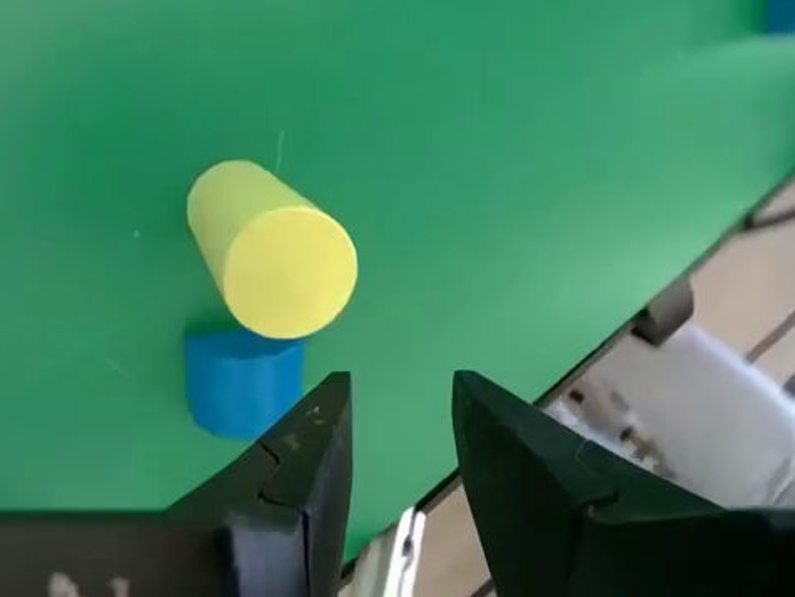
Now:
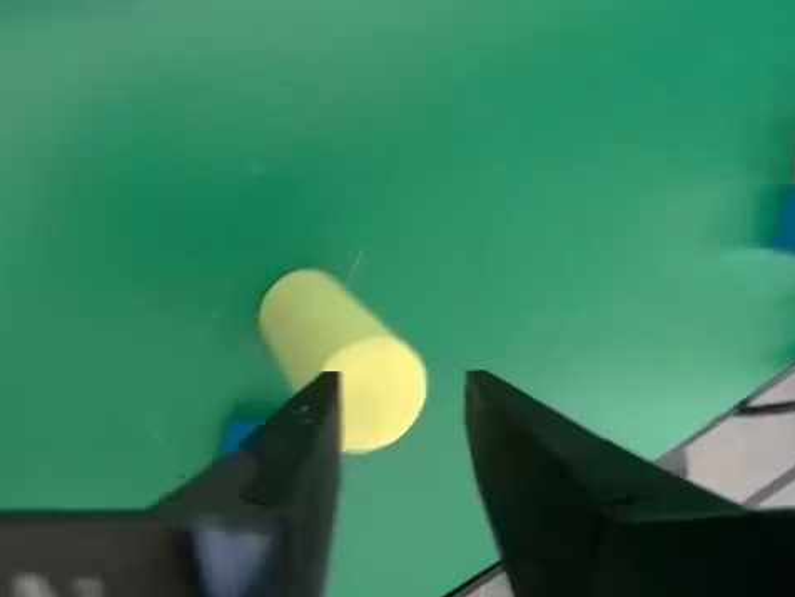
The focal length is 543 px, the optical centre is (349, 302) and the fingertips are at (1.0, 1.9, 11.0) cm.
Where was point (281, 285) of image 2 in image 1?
[202, 180]
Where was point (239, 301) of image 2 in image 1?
[165, 207]
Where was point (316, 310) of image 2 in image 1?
[236, 205]
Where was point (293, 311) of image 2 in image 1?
[214, 210]
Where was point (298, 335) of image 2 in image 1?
[220, 236]
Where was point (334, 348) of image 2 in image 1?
[240, 231]
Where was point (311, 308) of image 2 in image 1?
[231, 204]
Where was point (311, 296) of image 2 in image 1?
[232, 190]
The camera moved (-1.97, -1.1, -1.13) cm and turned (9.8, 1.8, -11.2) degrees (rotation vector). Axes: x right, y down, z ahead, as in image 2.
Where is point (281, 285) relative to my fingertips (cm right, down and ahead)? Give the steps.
Match in image 1: (202, 180)
Lens distortion: small
Corrected for the turn = (202, 180) rotated by (-9.8, -1.8, 11.2) degrees = (205, 247)
Disparity in x = 205 - 281 = -76 px
Pixels from centre = 205 - 349 = -144 px
Depth = (focal length * move right - pixels from centre * move ahead) / disparity = (543 * (-1.97) - (-144) * (-1.13)) / (-76) = (-1069.71 - 162.72) / (-76) = -1232.43 / (-76) = 16.2 cm
Right of the camera = (x - centre x) * depth / focal length = (281 - 349) * 16.2 / 543 = -2.0 cm
Down from the camera = (y - centre y) * depth / focal length = (285 - 302) * 16.2 / 543 = -0.5 cm
From the fingertips = (right, down, depth) - fingertips = (-2.0, -0.5, 16.2) - (1.0, 1.9, 11.0) = (-3.0, -2.4, 5.2) cm
Between the fingers? no
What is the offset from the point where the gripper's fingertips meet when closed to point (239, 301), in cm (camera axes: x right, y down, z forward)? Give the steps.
Match in image 1: (165, 207)
Lens distortion: small
Corrected for the turn = (165, 207) rotated by (-9.8, -1.8, 11.2) degrees = (163, 265)
Disparity in x = 163 - 239 = -76 px
Pixels from centre = 163 - 349 = -186 px
Depth = (focal length * move right - pixels from centre * move ahead) / disparity = (543 * (-1.97) - (-186) * (-1.13)) / (-76) = (-1069.71 - 210.18) / (-76) = -1279.89 / (-76) = 16.8 cm
Right of the camera = (x - centre x) * depth / focal length = (239 - 349) * 16.8 / 543 = -3.4 cm
Down from the camera = (y - centre y) * depth / focal length = (301 - 302) * 16.8 / 543 = 0.0 cm
From the fingertips = (right, down, depth) - fingertips = (-3.4, 0.0, 16.8) - (1.0, 1.9, 11.0) = (-4.4, -1.9, 5.8) cm
Between the fingers? no
